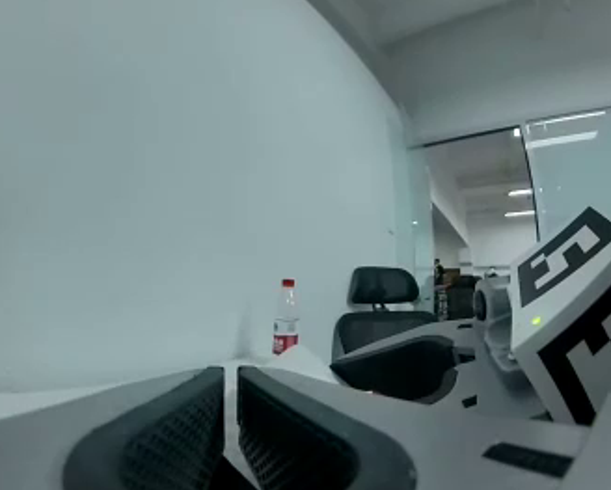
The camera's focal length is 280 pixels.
If you measured from the camera, would the point at (23, 384) or the point at (155, 269) be closer? the point at (23, 384)
Is it more than 50 cm from the camera to the point at (362, 367)? no
distance from camera to the point at (116, 347)? about 45.4 cm
For this photo, is the point at (416, 250) or the point at (176, 263) closer to the camera? the point at (176, 263)
Depth reading at the point at (425, 12)? about 223.3 cm
How far would I have to move to get from the point at (155, 269) to the point at (362, 367) in a straight line? about 48.5 cm
